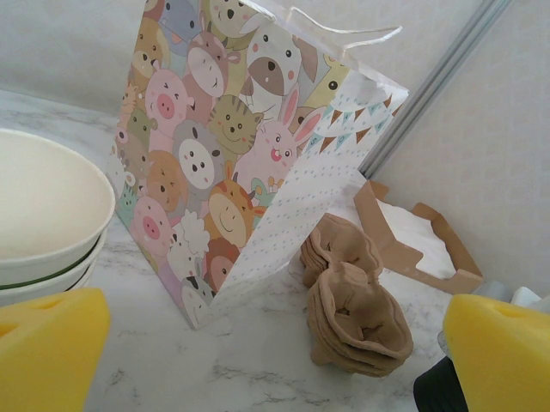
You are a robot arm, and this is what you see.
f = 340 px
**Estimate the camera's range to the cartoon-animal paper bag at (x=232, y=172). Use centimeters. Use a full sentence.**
Seen from the camera, the cartoon-animal paper bag at (x=232, y=172) lies at a depth of 26.4 cm.

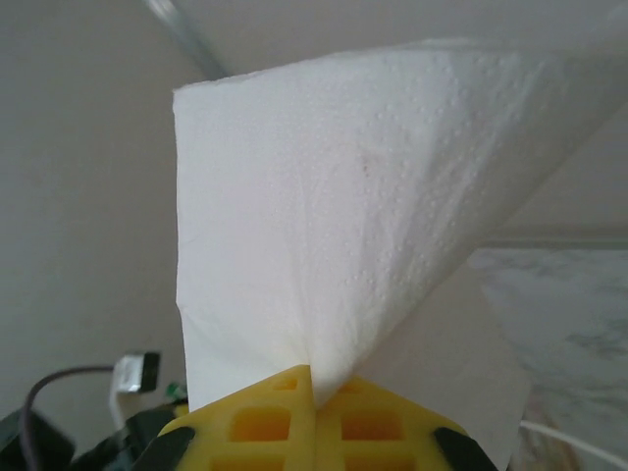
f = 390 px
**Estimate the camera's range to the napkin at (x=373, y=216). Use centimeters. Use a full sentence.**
Seen from the camera, the napkin at (x=373, y=216) lies at a depth of 7.6 cm.

